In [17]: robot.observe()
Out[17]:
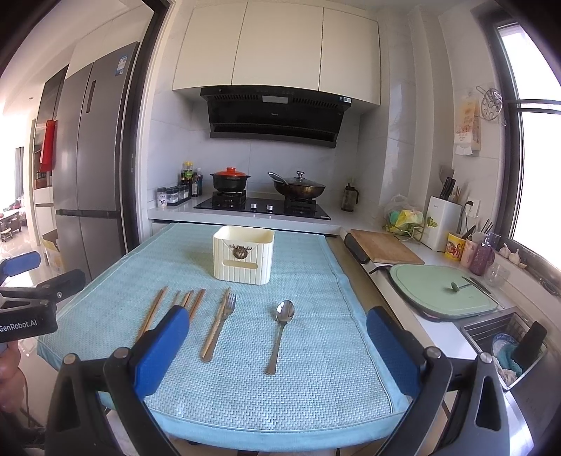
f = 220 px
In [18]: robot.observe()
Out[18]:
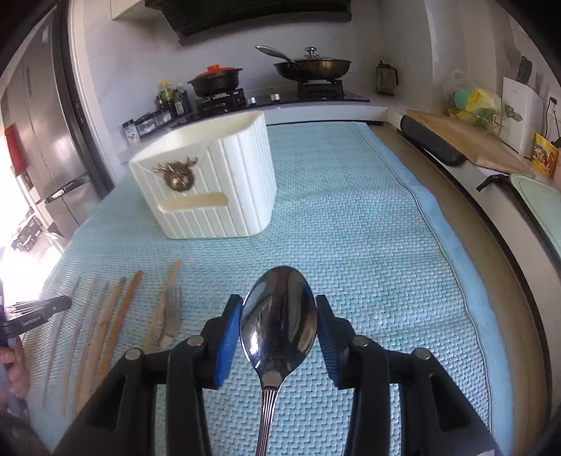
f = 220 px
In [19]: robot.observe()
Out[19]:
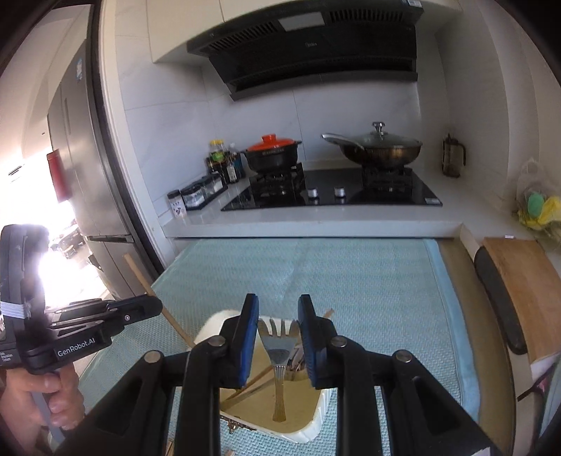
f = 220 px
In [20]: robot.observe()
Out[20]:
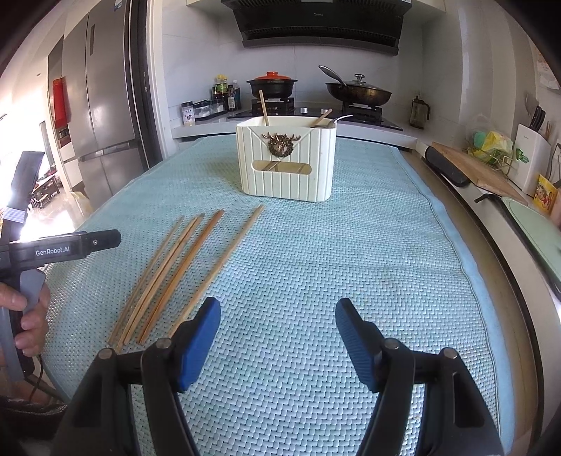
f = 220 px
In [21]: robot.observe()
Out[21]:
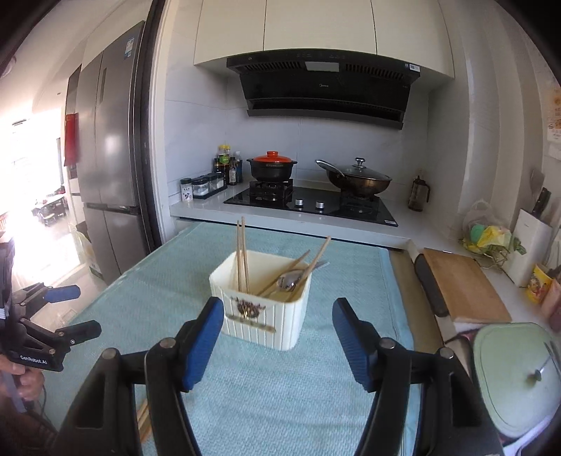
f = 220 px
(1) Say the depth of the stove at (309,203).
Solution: about 0.930 metres
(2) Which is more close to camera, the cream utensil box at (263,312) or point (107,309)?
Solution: the cream utensil box at (263,312)
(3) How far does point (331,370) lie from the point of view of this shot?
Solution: about 0.323 metres
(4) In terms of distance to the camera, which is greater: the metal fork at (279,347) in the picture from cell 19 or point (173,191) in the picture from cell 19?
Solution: point (173,191) in the picture from cell 19
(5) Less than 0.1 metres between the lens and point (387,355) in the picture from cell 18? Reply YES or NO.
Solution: YES
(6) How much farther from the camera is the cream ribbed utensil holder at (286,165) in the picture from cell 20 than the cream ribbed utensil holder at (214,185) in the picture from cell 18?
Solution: 0.114 metres
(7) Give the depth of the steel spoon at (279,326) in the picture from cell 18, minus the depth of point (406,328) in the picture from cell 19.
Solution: -0.214 metres
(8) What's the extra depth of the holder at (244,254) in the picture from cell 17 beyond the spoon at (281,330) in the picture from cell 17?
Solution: about 0.131 metres
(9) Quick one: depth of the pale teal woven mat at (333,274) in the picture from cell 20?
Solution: about 0.235 metres
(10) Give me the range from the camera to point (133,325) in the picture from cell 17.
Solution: about 0.364 metres
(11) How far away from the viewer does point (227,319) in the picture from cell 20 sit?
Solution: about 0.195 metres
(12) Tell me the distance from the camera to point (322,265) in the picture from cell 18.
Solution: about 0.217 metres
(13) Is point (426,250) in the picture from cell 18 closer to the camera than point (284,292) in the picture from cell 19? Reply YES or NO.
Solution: YES
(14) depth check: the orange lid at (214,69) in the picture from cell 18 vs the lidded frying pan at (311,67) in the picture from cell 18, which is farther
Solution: the orange lid
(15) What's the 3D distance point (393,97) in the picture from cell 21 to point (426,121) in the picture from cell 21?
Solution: about 0.315 metres
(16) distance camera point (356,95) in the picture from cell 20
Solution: about 0.718 metres
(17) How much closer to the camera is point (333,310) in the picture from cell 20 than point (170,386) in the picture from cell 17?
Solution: 0.058 metres
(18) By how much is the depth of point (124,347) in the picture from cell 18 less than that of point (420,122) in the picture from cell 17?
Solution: 0.691 metres
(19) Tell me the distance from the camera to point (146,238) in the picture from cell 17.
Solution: about 1.035 metres
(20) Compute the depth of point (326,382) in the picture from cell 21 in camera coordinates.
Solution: about 0.301 metres
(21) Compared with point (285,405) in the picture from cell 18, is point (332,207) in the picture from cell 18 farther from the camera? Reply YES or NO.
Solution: YES
